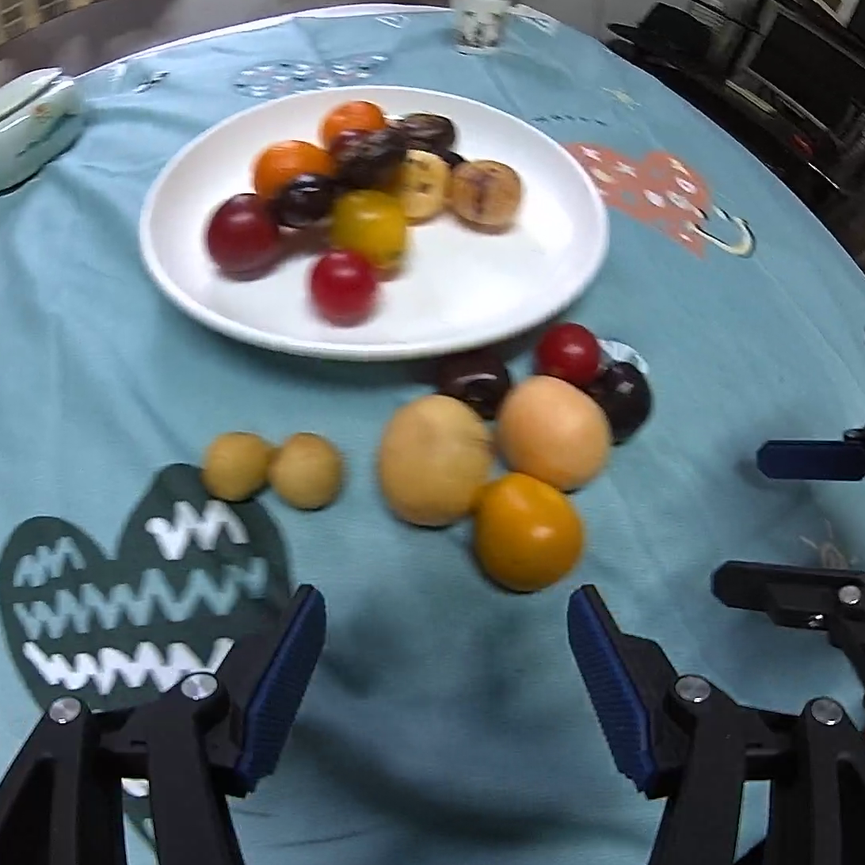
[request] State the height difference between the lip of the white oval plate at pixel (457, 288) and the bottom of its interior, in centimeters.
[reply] around 3 centimeters
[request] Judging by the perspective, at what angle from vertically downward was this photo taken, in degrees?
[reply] around 29°
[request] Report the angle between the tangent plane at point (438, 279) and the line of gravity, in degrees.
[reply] around 89°
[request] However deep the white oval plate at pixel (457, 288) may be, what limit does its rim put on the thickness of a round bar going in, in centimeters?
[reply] around 24 centimeters
